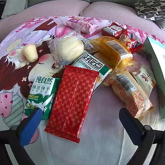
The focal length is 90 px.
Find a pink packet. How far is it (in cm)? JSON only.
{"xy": [82, 23], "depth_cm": 23.0}
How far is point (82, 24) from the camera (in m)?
0.231
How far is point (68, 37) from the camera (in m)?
0.168
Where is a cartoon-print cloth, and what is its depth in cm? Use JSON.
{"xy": [7, 64], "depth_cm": 19.1}
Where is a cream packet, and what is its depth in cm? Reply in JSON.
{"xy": [145, 80], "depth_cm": 14.1}
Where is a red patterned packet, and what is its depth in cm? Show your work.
Pixel: (73, 103)
Edges: (55, 96), (88, 107)
Span in the image = √((88 − 55)² + (107 − 96)²) = 35 px
Actual span ≈ 5.4 cm
Depth = focal length × actual span ÷ span in the image = 90 × 5.4 ÷ 35 = 13.9 cm
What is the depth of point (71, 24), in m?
0.241
